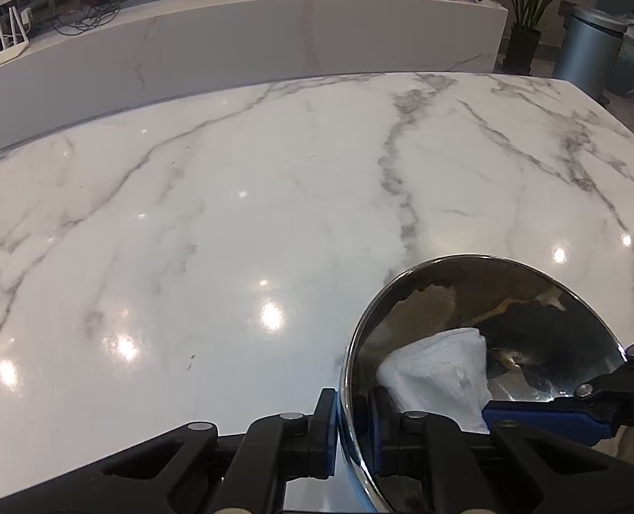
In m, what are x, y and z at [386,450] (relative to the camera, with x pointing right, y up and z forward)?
(0.015, -0.043, 0.086)

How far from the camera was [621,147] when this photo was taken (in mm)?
403

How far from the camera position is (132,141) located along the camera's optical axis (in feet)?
1.19

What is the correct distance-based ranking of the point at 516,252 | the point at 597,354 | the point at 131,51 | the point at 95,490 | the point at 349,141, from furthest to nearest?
the point at 131,51, the point at 349,141, the point at 516,252, the point at 597,354, the point at 95,490

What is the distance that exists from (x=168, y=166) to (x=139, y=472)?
0.30 metres

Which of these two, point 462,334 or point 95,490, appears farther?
point 462,334

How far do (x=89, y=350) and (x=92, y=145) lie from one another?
9.47 inches

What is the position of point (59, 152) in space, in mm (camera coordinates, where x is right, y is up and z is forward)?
(-264, 111, 361)

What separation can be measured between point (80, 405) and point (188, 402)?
0.216 ft

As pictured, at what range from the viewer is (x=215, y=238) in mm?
277

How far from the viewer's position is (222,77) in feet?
4.11

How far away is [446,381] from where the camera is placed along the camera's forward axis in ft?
0.48

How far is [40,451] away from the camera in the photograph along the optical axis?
17.3 cm

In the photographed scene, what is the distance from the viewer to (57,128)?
115.7cm

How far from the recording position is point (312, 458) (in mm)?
88

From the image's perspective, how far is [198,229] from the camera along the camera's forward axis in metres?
0.28

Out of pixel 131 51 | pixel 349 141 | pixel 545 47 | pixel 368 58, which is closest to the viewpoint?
pixel 349 141

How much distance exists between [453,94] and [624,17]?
73.14 inches

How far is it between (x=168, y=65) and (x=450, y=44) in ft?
3.19

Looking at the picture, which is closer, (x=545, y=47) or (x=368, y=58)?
(x=368, y=58)

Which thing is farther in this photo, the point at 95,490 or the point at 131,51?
the point at 131,51

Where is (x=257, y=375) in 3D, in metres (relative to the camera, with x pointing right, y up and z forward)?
(-0.032, -0.061, 0.210)

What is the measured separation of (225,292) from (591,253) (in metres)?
0.27
